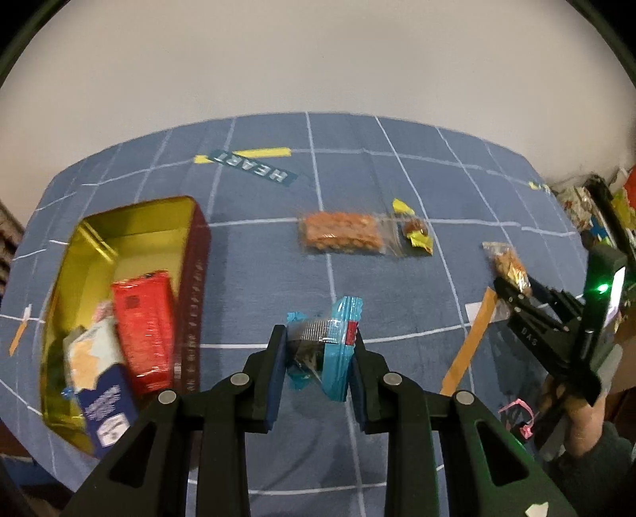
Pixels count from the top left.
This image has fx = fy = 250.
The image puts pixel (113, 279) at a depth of 20.1 cm.
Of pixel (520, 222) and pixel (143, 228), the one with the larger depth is pixel (520, 222).
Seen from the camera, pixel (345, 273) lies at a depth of 22.2 cm.
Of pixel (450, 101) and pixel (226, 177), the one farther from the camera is pixel (450, 101).
